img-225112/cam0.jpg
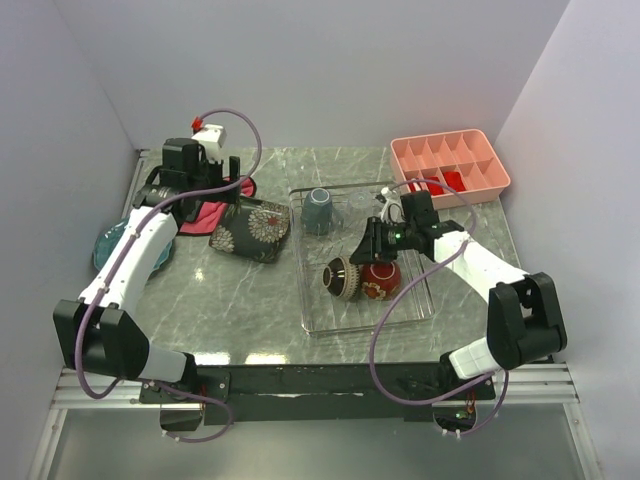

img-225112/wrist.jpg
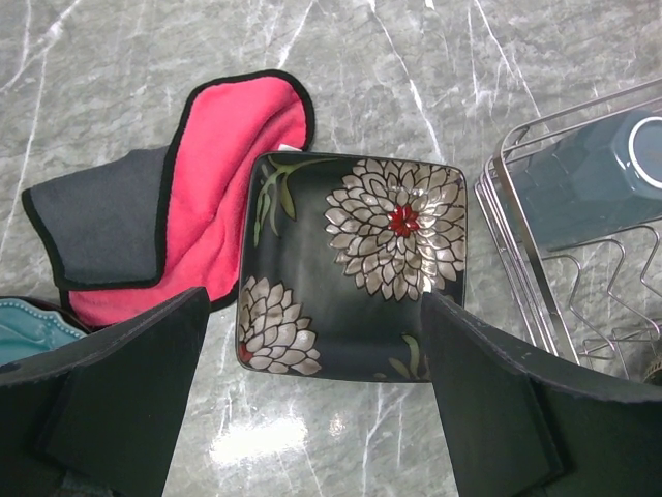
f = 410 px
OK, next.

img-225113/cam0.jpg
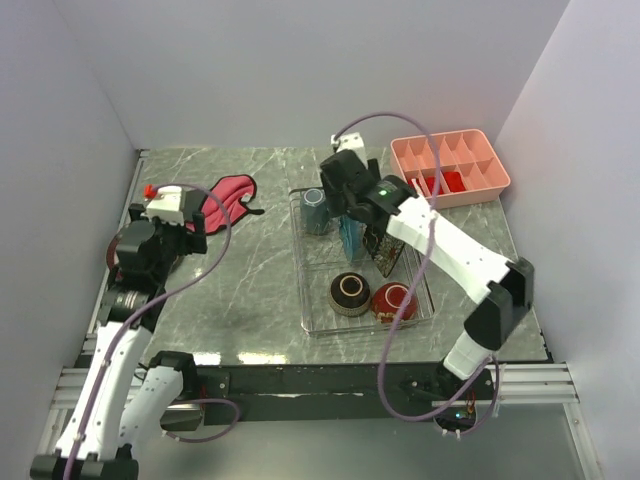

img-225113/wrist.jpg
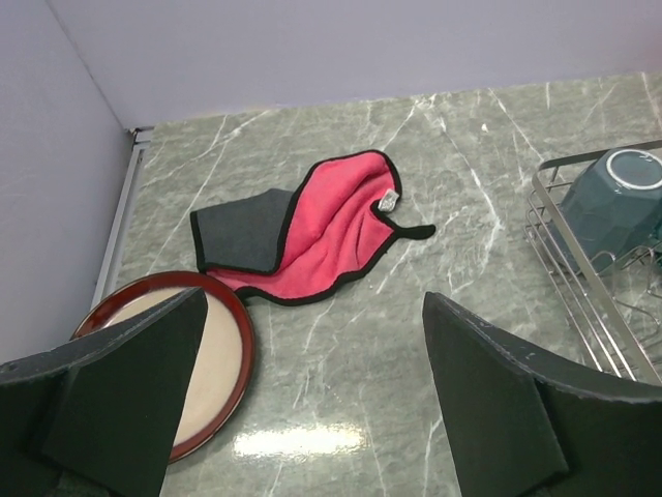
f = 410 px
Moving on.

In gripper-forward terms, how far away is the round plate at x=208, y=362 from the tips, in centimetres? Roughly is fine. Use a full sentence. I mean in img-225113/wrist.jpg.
Along the tool axis, the round plate at x=208, y=362 sits beyond the tool tip by 10 cm.
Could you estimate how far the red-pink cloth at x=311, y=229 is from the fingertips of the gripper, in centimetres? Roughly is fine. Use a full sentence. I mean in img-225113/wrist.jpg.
Measured from the fingertips, the red-pink cloth at x=311, y=229 is 34 cm away.
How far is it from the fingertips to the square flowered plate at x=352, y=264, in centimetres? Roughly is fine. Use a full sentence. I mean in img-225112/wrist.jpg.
The square flowered plate at x=352, y=264 lies roughly 22 cm from the fingertips.
